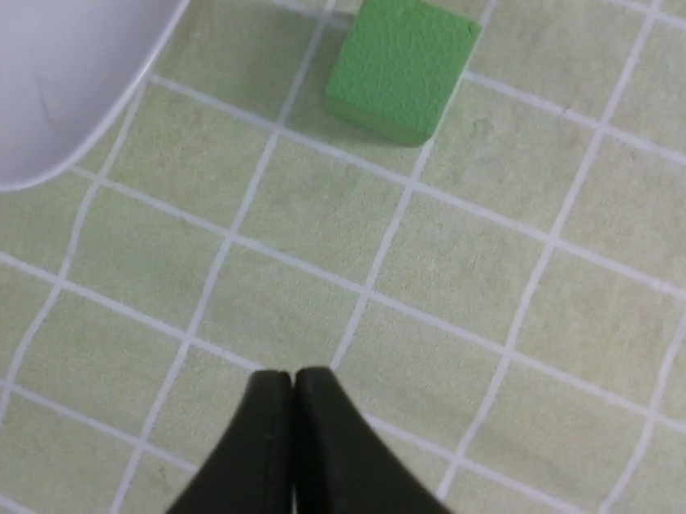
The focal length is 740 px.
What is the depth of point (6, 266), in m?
0.257
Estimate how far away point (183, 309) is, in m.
0.252
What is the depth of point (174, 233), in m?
0.253
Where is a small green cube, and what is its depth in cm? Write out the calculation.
Pixel: (408, 47)
Opposite edges: (344, 43), (453, 89)
Apparent span = √((453 − 344)² + (89 − 43)²) = 118 px
Actual span ≈ 3.4 cm
Distance = focal length × actual span ÷ apparent span = 740 × 3.4 ÷ 118 = 21.3 cm
